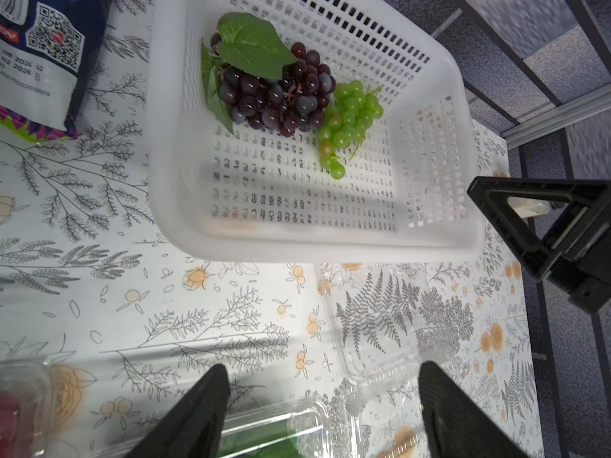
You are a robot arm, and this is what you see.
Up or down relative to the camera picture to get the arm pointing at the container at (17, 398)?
Down.
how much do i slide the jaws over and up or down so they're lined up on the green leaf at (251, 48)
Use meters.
0.064 m to the left; 0.119 m up.
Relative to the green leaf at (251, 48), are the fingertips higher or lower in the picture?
Lower.
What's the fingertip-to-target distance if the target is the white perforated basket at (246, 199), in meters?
0.210 m.
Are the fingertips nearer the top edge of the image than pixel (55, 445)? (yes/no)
Yes.
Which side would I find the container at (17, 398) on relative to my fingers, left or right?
Left.
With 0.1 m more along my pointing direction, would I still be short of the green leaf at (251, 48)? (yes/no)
Yes.
